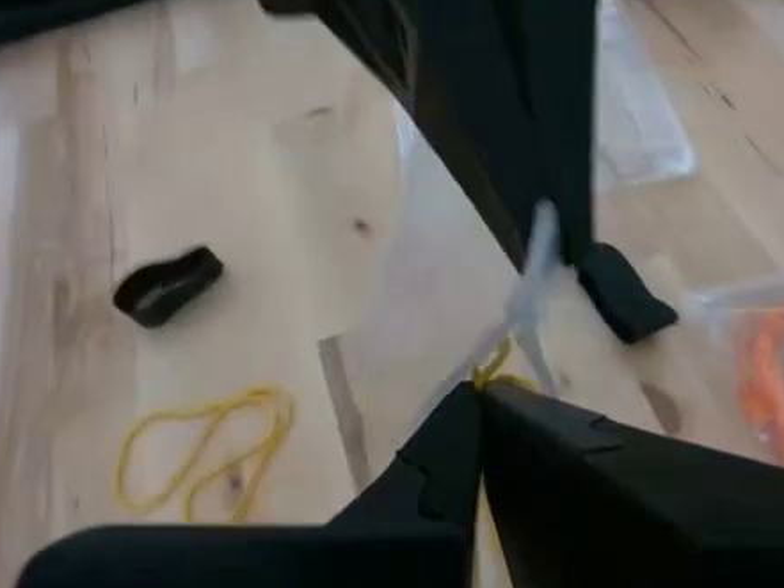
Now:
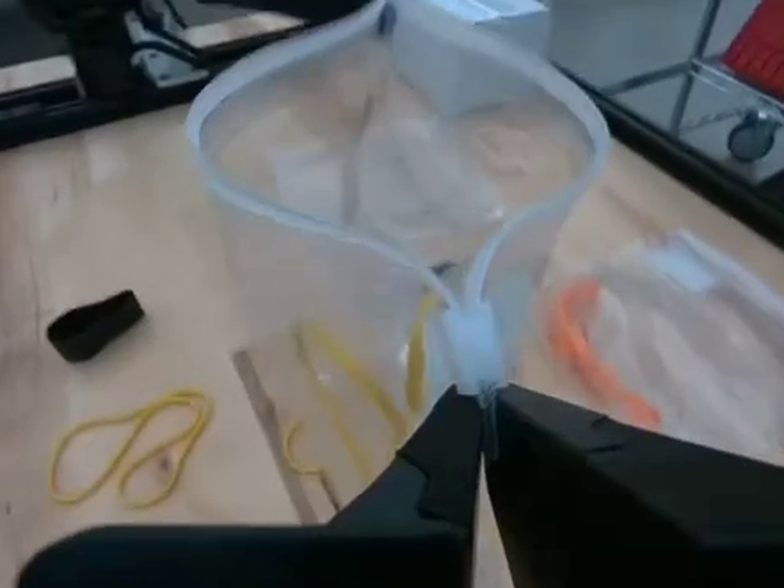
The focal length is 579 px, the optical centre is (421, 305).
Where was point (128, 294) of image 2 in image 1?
[204, 250]
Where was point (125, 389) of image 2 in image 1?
[198, 373]
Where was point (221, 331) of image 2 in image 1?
[309, 307]
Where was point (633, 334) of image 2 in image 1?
out of view
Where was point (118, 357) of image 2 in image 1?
[193, 328]
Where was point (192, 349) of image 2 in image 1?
[275, 328]
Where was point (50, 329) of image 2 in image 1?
[121, 289]
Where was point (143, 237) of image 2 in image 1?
[228, 158]
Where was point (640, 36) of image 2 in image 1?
out of view
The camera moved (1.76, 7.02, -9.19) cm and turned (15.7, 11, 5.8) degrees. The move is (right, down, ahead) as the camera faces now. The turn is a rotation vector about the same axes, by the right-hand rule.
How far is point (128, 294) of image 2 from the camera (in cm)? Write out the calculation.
In image 1: (204, 250)
Lens distortion: small
With the camera's turn undone = (204, 250) rotated by (-15.7, -11, -5.8) degrees = (63, 444)
Shift in y = 444 - 294 = 150 px
Pixels from centre = 444 - 305 = 139 px
Depth = (focal length × move down - pixels from centre × move ahead) / shift = (579 × 7.02 - 139 × (-9.19)) / 150 = (4064.58 - (-1277.41)) / 150 = 5341.99 / 150 = 35.6 cm
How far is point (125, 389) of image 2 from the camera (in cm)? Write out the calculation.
In image 1: (198, 373)
Lens distortion: small
With the camera's turn undone = (198, 373) rotated by (-15.7, -11, -5.8) degrees = (50, 595)
Shift in y = 595 - 389 = 206 px
Pixels from centre = 595 - 305 = 290 px
Depth = (focal length × move down - pixels from centre × move ahead) / shift = (579 × 7.02 - 290 × (-9.19)) / 206 = (4064.58 - (-2665.1)) / 206 = 6729.68 / 206 = 32.7 cm
